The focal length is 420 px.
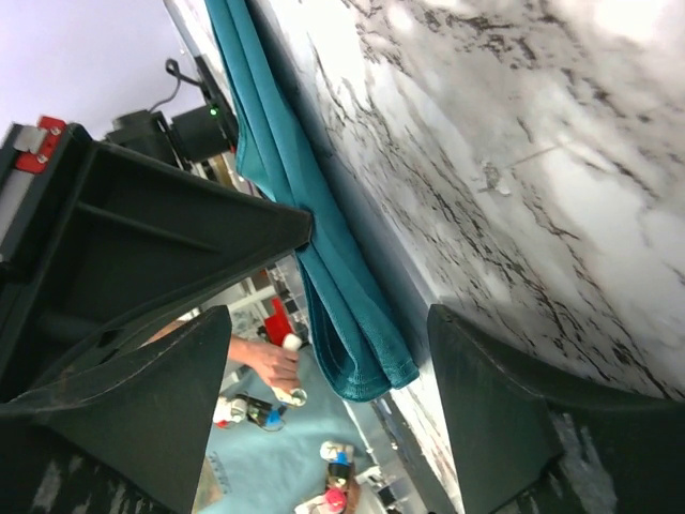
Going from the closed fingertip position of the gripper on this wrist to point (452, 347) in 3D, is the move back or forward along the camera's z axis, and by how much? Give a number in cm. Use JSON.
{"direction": "back", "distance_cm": 2.9}

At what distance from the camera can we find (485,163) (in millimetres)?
88

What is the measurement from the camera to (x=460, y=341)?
0.111m

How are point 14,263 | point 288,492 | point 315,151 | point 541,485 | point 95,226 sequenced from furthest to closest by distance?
point 288,492, point 315,151, point 95,226, point 14,263, point 541,485

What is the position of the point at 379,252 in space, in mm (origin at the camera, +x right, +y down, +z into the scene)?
(15, -3, 186)

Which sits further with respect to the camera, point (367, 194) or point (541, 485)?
point (367, 194)

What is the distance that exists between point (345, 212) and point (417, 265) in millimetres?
69

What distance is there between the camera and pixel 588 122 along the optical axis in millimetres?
61

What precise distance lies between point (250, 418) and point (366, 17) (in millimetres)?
1044

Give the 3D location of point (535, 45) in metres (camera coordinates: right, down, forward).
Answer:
(0.029, -0.032, 0.063)

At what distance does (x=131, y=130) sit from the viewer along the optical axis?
46.5cm

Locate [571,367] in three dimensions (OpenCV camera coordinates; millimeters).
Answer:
(50, 24, 92)

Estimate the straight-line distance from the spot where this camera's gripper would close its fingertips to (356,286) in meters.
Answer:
0.022

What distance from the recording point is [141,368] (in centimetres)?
8.9

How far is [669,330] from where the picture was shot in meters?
0.064

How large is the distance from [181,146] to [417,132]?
466 mm

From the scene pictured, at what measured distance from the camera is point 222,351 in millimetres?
139

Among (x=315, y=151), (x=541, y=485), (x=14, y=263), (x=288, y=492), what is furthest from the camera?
(x=288, y=492)

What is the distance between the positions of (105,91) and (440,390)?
816 millimetres

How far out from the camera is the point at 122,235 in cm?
15.0

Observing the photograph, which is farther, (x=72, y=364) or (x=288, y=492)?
(x=288, y=492)

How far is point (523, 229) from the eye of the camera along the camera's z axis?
0.281 ft

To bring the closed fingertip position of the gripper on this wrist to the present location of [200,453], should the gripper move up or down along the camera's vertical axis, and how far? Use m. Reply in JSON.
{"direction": "down", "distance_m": 0.036}

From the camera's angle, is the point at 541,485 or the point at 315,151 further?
the point at 315,151

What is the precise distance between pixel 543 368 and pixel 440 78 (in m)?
0.065

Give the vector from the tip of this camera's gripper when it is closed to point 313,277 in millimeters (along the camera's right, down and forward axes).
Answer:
(-7, -12, 20)

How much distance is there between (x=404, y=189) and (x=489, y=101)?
5.5 cm
